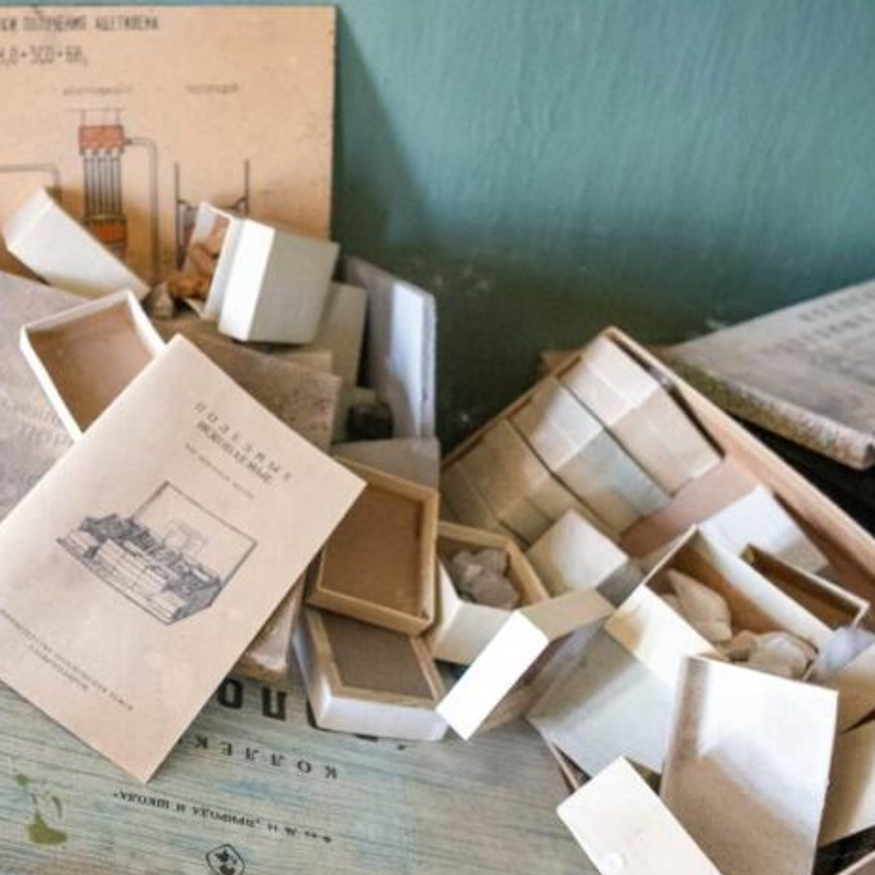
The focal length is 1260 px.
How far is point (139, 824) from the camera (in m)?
0.435
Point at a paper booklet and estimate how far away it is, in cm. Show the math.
Position in the image: (146, 559)
Opposite edges: (21, 694), (271, 415)
Apparent span = √((271 − 21)² + (694 − 415)²) = 375 px
Physical span ≈ 14.2 cm
Distance from the camera = focal length × physical span ÷ apparent span = 1260 × 14.2 ÷ 375 = 47.7 cm
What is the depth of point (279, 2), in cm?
59.0
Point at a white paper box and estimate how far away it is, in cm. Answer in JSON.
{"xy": [750, 771], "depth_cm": 45.9}
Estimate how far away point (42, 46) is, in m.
0.573
